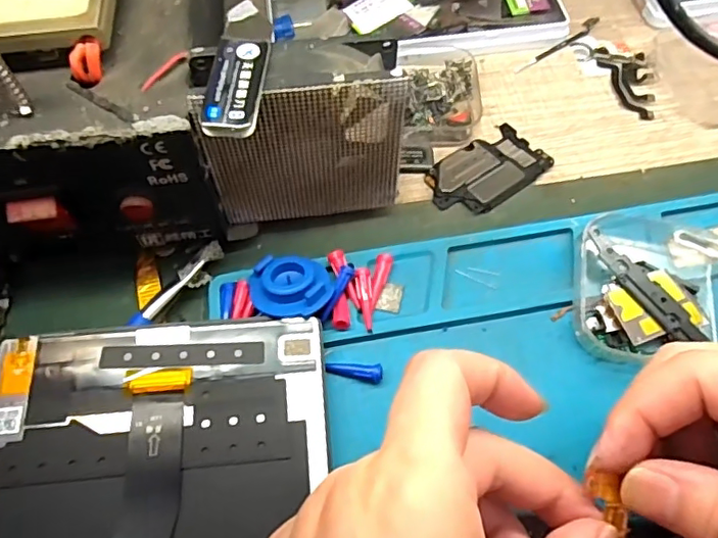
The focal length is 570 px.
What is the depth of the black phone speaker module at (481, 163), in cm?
29.1
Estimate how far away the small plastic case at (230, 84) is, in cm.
20.1
